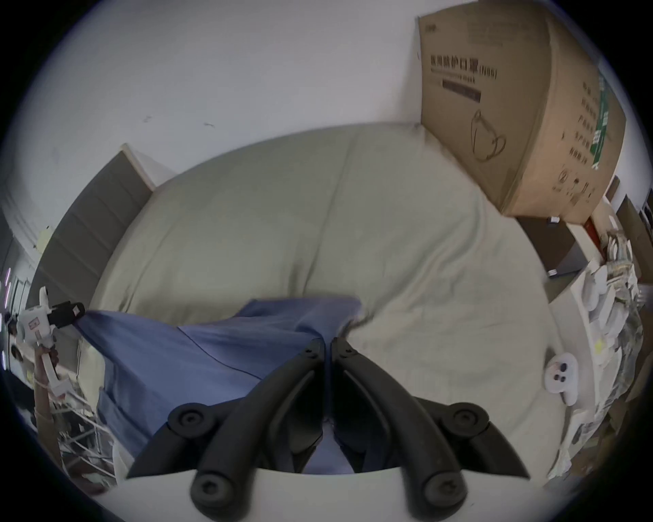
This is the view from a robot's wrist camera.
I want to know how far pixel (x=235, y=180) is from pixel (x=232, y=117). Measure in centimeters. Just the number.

39.5

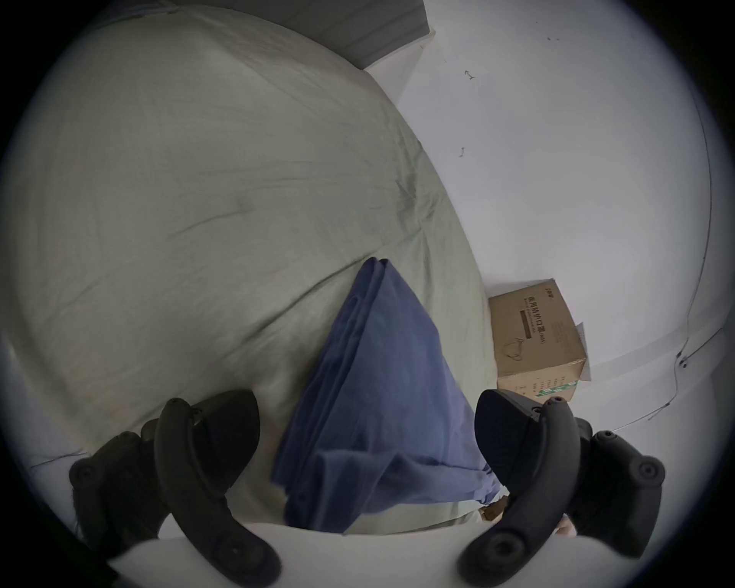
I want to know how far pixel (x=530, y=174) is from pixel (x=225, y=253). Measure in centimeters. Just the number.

123.5

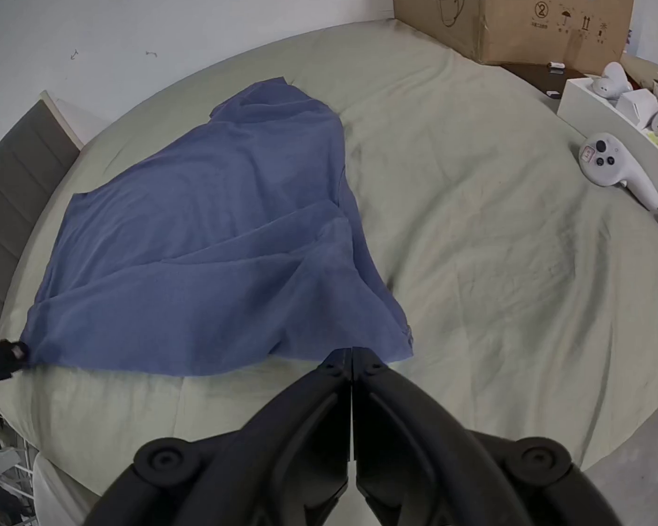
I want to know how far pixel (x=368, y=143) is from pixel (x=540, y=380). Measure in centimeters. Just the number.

28.9

